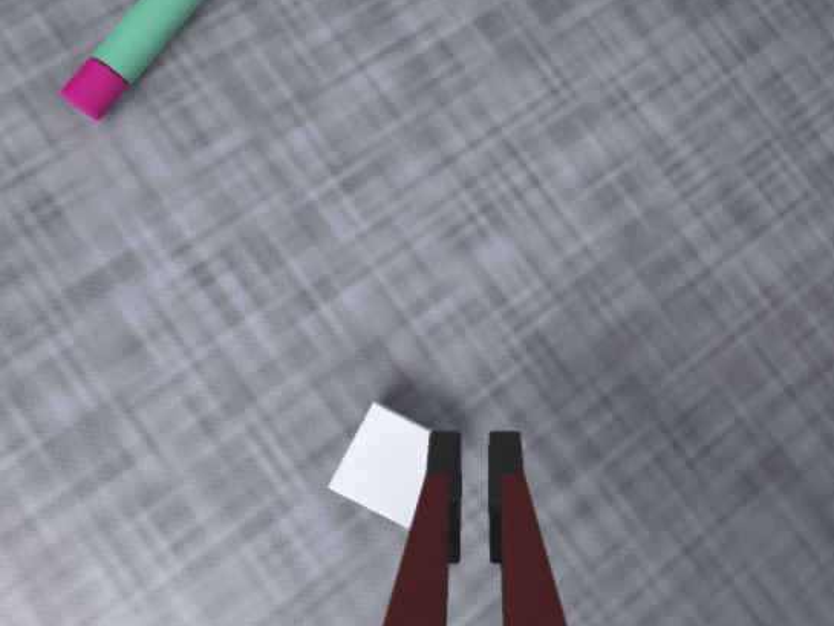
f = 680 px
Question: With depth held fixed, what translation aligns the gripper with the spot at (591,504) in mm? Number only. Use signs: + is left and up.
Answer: (-34, -43)

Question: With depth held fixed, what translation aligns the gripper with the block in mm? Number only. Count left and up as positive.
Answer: (+24, -16)

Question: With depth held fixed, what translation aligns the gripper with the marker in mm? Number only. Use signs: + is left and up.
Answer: (+91, +88)

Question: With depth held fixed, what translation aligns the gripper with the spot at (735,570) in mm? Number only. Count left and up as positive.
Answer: (-78, -62)

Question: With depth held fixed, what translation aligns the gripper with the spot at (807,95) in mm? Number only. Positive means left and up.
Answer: (-116, +59)

